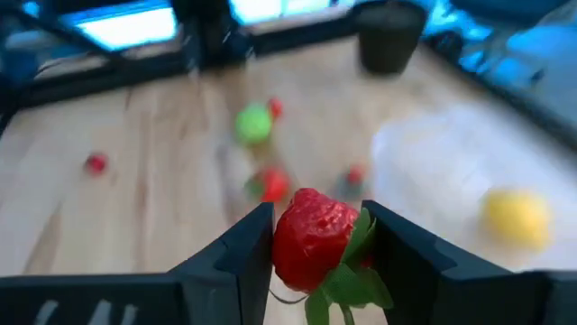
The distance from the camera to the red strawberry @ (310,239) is 8.6cm.
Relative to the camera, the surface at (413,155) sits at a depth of 37.0cm.
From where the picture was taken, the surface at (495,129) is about 39.0cm away.
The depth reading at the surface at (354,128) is 41.3cm.
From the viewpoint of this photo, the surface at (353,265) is 8.6cm away.
